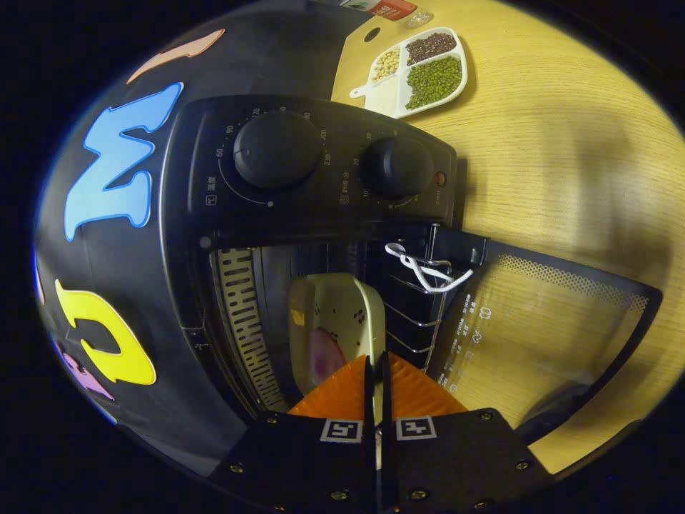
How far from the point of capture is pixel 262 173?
0.079m

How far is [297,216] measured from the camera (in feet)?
0.328

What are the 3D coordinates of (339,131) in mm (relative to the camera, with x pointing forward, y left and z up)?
(96, 4, 68)

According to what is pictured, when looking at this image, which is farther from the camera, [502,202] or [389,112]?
[389,112]

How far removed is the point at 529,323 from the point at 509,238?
0.066m

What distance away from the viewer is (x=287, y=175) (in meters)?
0.084

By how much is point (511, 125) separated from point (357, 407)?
214 millimetres

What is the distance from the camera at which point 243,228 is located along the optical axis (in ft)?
0.295

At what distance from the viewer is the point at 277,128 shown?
75 mm

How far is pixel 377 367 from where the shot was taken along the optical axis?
12.1cm

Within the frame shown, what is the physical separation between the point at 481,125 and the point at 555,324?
0.556 feet

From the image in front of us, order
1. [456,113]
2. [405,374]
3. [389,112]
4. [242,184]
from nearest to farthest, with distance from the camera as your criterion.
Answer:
[242,184] < [405,374] < [456,113] < [389,112]

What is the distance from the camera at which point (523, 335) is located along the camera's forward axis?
106 millimetres

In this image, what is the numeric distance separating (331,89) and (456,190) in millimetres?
403

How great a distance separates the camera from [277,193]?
91mm

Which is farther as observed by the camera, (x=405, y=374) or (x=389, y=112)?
(x=389, y=112)

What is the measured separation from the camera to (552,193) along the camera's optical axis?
91mm

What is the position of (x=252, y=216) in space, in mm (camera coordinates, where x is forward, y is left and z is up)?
(90, 38, 19)

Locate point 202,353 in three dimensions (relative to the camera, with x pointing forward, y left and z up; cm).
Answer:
(8.8, 7.1, -5.2)

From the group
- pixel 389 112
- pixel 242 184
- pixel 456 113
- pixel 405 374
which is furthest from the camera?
pixel 389 112

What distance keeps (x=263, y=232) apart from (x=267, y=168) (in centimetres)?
3.1

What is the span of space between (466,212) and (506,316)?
9.3cm
